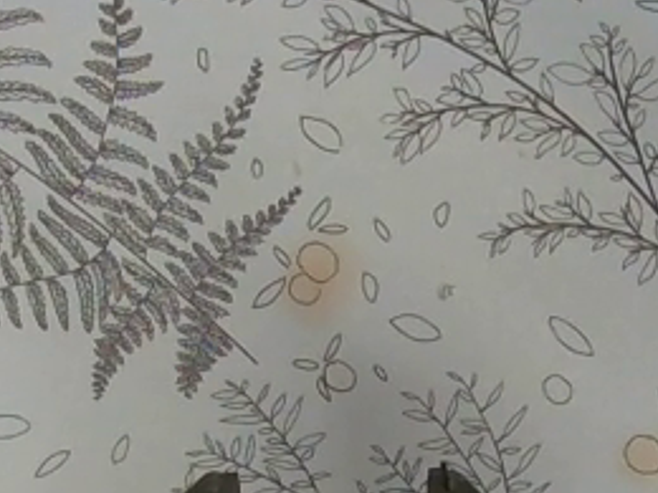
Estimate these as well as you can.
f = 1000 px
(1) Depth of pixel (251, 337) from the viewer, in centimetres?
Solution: about 20.9 centimetres
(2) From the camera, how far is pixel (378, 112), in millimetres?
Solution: about 213 millimetres
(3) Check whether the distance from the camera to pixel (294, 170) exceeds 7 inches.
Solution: yes
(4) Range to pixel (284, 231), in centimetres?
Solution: about 21.1 centimetres
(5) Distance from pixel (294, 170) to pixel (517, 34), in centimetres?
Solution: about 5.4 centimetres
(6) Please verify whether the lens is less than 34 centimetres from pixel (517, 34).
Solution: yes
